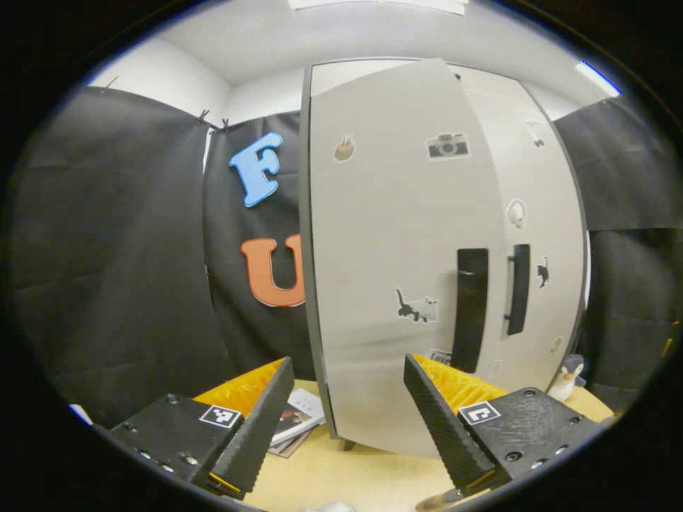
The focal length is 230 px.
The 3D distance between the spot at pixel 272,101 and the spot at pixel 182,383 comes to 58.7 inches.
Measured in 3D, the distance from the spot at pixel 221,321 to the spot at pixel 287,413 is 23.5 inches.
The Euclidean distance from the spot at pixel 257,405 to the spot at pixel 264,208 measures 35.5 inches.
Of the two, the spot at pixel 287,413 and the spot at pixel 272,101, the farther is the spot at pixel 272,101.
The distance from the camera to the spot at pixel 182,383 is 23.0 inches.
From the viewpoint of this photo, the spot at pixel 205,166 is 33.5 inches away.
